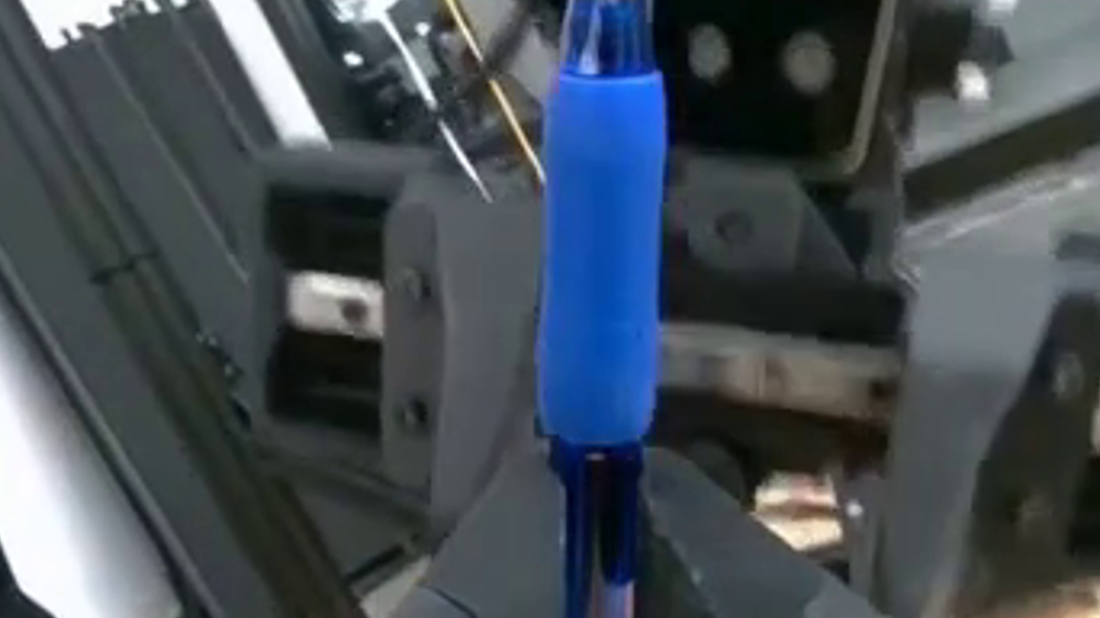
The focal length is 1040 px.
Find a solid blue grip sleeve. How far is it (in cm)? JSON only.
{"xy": [606, 114], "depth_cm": 8.7}
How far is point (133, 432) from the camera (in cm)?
294.8
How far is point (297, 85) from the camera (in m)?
3.610
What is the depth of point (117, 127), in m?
3.049
